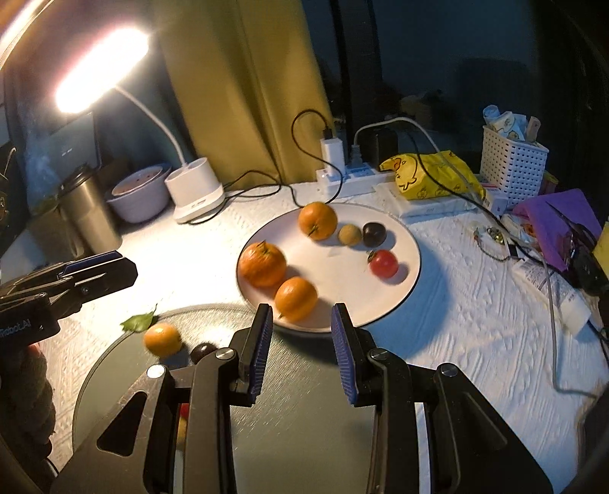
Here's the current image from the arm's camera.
Measured from the camera, the spot at column 390, row 174 is 34.4 cm away.
In this photo, of the lit desk lamp at column 196, row 193 and the white plate at column 335, row 274, the more distant one is the lit desk lamp.
The green leaf at column 139, row 322 appears at a camera distance of 20.9 cm.
The camera is separated from the grey-green plate at column 304, row 417 by 13.1 cm.
